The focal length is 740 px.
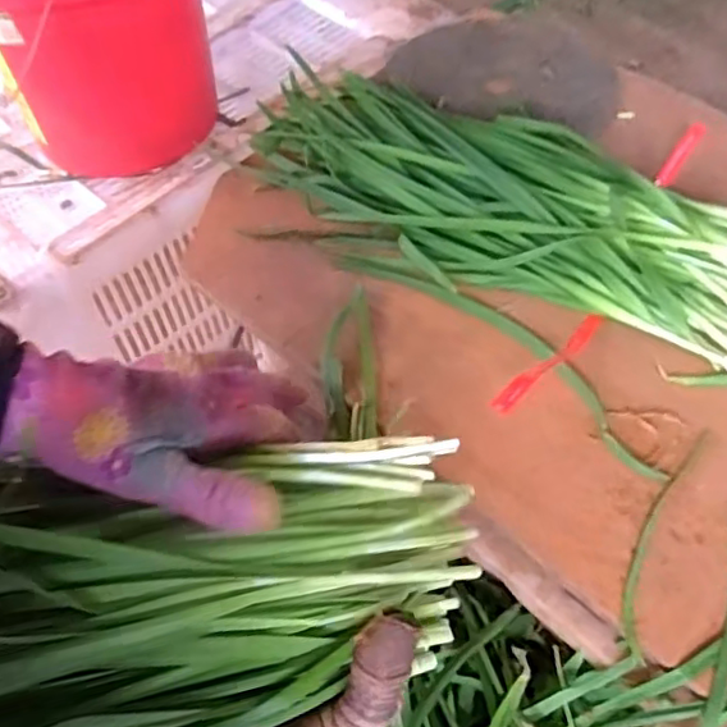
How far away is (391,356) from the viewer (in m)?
0.533

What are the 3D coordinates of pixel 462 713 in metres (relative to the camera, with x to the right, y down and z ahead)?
(0.061, 0.221, 0.438)

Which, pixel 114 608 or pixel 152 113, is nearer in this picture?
pixel 114 608

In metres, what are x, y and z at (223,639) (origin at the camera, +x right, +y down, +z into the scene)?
(-0.060, 0.118, 0.296)

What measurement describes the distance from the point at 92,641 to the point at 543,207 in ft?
1.437

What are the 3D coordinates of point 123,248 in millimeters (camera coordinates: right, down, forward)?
(-206, -90, 643)

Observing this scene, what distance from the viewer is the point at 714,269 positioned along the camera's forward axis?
524 millimetres

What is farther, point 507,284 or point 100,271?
point 100,271

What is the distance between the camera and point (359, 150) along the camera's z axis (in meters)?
0.636

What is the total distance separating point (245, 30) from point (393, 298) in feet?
1.420

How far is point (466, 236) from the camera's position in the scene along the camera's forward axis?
0.578m

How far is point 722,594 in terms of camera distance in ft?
1.404

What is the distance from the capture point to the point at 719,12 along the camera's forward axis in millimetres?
1561

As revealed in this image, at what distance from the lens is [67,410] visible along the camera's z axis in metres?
0.298

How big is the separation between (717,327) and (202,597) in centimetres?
41.5

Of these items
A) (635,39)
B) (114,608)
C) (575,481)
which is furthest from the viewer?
(635,39)

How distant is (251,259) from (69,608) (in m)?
0.357

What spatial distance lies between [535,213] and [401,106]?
15.8 cm

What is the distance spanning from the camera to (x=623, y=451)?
1.593 ft

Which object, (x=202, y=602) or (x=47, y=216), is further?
(x=47, y=216)

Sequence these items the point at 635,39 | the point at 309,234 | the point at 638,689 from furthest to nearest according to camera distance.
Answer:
the point at 635,39 > the point at 309,234 > the point at 638,689

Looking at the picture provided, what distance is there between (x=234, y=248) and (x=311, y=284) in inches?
2.98

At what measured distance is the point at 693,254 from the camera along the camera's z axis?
1.732ft
